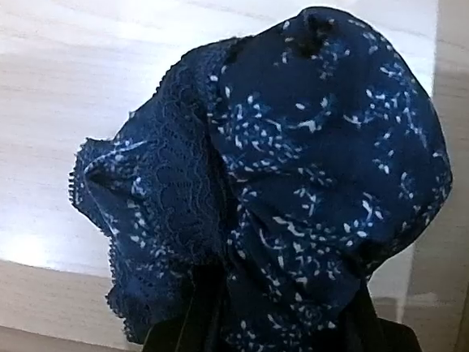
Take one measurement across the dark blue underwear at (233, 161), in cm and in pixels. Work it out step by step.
Physical span: about 5.9 cm
Endpoints: (161, 79), (354, 299)
Span in the image = sqrt((354 - 161)^2 + (299 - 79)^2) = 293 px
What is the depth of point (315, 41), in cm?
9.2
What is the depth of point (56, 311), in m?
0.15
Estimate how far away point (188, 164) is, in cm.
9.7
